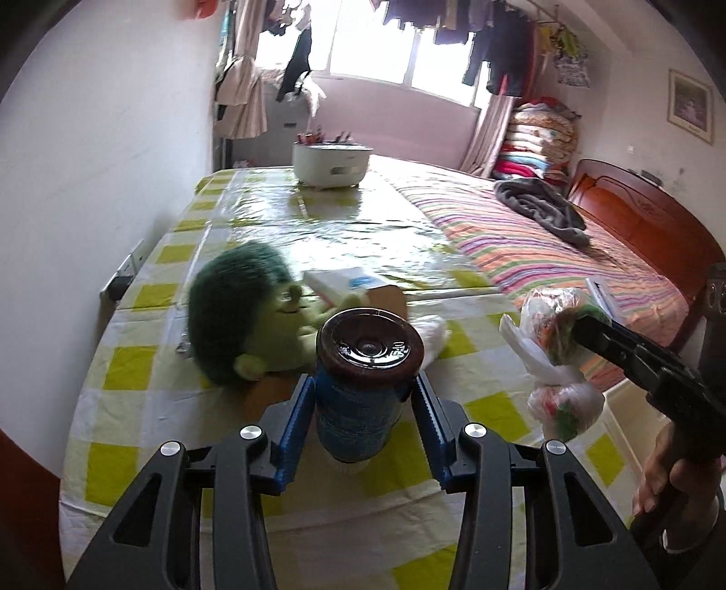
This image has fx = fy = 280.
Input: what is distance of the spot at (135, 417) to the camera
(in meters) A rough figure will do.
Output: 0.16 meters
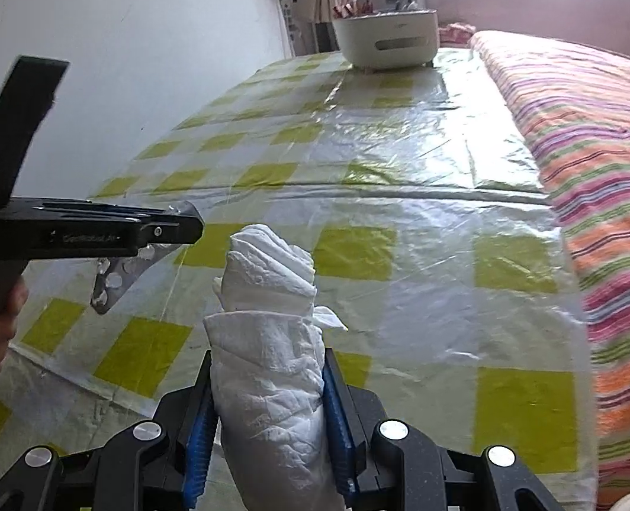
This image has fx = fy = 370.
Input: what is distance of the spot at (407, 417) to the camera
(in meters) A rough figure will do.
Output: 0.15 meters
